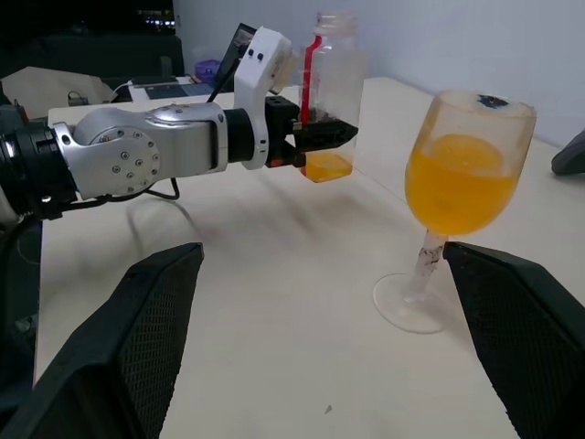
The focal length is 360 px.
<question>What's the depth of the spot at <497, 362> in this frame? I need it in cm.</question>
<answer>7.9 cm</answer>
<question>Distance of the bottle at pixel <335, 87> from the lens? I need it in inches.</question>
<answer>13.4 in</answer>
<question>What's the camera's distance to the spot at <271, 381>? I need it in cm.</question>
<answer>24.7 cm</answer>
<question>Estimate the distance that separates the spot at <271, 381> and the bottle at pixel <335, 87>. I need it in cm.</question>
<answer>26.2 cm</answer>
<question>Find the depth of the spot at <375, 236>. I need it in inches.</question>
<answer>15.1 in</answer>
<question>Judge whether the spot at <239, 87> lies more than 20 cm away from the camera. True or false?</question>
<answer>true</answer>
